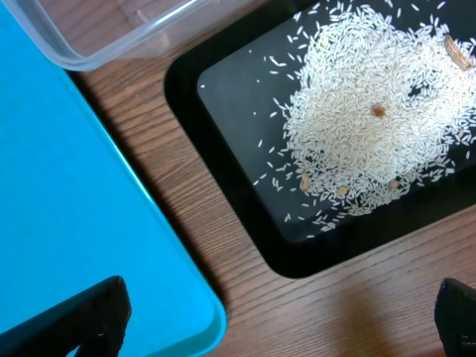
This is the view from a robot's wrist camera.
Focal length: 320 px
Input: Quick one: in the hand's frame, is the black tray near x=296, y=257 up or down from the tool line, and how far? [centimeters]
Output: The gripper should go 11.2 cm down.
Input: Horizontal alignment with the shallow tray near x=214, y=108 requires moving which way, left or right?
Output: I'm going with left.
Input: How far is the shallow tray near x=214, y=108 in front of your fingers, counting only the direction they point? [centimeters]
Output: Still 18.8 cm.
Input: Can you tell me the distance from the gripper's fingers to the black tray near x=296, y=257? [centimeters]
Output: approx 19.5 cm
